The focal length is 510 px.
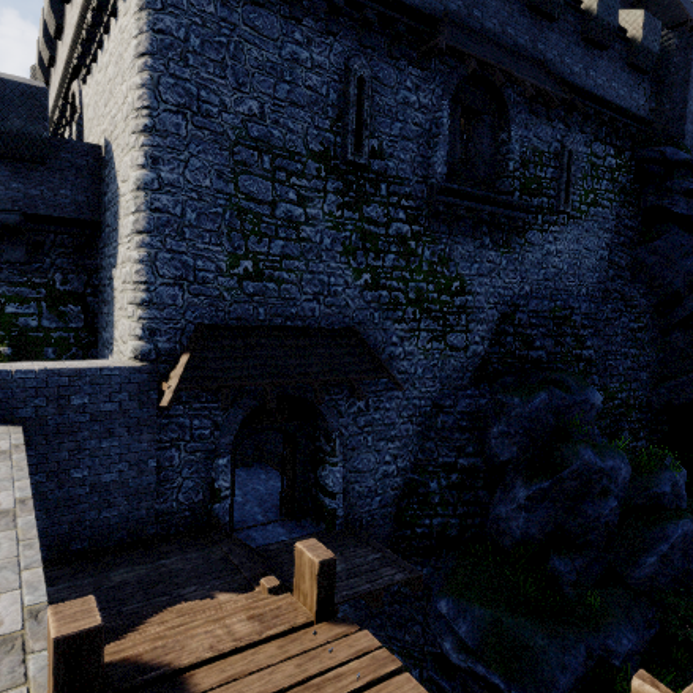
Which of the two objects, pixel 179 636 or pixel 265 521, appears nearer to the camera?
pixel 179 636

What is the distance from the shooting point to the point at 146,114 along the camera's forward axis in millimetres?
10413

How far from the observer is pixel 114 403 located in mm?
10391

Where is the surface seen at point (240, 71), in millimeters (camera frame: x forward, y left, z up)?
(11284, 2378, 6193)

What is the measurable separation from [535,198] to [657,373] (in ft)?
33.9

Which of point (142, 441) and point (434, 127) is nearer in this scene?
point (142, 441)

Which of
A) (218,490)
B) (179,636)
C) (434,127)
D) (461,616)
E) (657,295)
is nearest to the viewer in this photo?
(179,636)

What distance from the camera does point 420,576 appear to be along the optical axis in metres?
11.8

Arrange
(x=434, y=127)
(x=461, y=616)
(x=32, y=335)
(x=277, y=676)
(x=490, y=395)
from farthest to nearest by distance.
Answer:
(x=490, y=395), (x=434, y=127), (x=32, y=335), (x=461, y=616), (x=277, y=676)

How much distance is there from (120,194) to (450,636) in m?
13.2

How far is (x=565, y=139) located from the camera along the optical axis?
18089 mm

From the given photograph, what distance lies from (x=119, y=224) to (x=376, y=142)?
6939 mm

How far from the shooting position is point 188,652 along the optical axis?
3.38 m

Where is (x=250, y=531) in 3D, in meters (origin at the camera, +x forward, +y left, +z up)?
(13.52, 2.57, -4.93)

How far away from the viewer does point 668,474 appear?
16.4 m

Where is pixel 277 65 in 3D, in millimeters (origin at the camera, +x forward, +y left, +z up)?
(11755, 1624, 6591)

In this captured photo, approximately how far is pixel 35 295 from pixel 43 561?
7238 mm

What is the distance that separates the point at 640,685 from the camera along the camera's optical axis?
3.43 meters

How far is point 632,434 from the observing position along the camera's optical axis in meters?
20.7

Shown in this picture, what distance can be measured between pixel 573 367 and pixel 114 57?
17.4m

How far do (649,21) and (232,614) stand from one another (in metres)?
23.8

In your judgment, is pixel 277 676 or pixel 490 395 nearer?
pixel 277 676

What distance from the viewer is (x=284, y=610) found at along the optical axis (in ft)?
12.8
